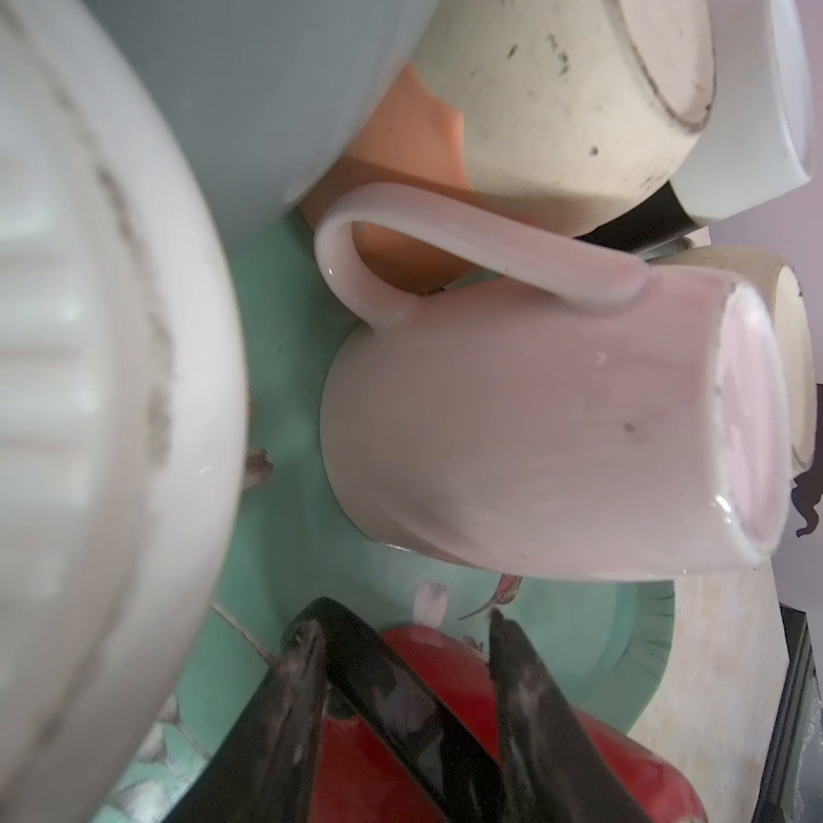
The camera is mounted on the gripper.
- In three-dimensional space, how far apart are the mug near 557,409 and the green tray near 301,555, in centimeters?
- My estimate is 8.8cm.
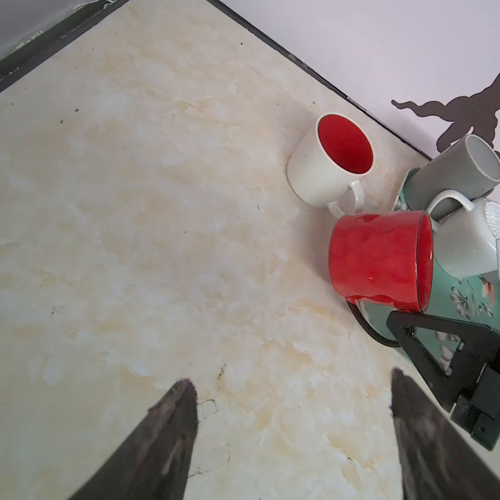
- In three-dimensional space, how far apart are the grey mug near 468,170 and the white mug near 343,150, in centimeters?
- My estimate is 17.0cm.
